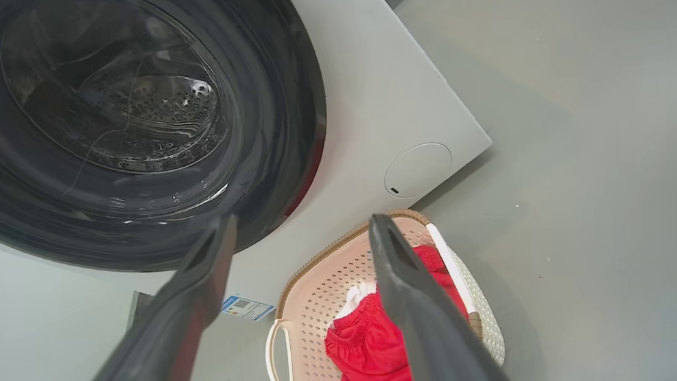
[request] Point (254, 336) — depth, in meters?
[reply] 0.793 meters or so.
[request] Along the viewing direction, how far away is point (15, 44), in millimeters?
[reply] Estimated at 328 millimeters.
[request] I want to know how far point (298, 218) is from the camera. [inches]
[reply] 21.5 inches or so.
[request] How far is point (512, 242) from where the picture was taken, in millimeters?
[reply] Close to 488 millimeters.
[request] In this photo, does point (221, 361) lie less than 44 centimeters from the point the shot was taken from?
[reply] no
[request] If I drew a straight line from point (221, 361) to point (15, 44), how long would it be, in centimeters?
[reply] Somewhere around 79.2 centimeters.
